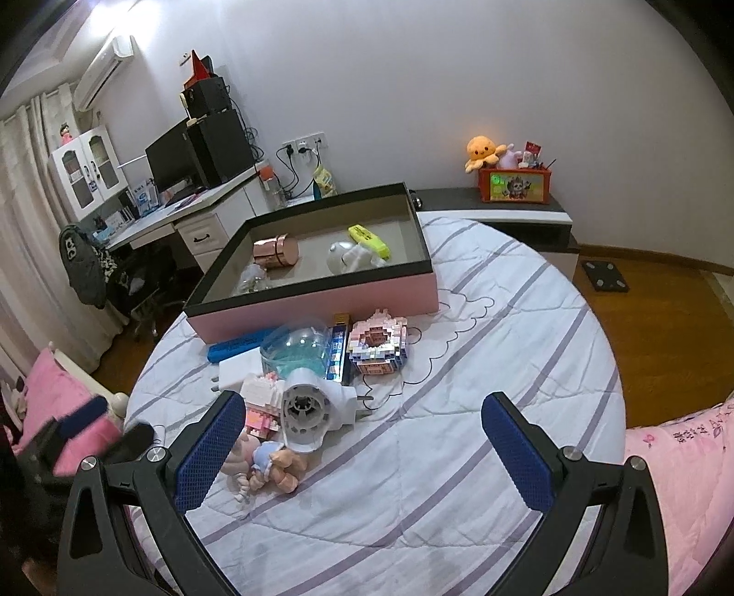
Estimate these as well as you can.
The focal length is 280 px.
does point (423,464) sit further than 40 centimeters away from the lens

No

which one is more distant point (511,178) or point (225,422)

point (511,178)

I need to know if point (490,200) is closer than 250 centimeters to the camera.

Yes

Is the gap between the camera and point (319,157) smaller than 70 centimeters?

No

